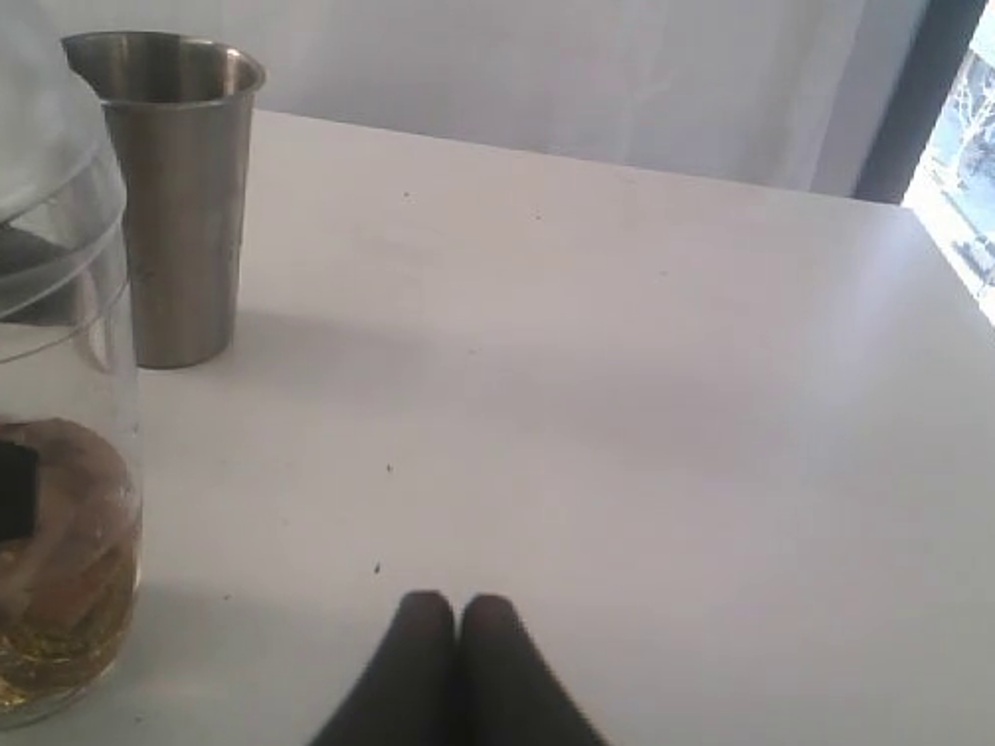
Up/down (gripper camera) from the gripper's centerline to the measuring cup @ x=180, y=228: up
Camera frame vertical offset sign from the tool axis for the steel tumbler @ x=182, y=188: up
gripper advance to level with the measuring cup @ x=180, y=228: 301 mm
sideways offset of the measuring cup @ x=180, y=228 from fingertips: left: 106 mm
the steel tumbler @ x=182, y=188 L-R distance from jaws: left: 101 mm
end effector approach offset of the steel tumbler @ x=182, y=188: 293 mm
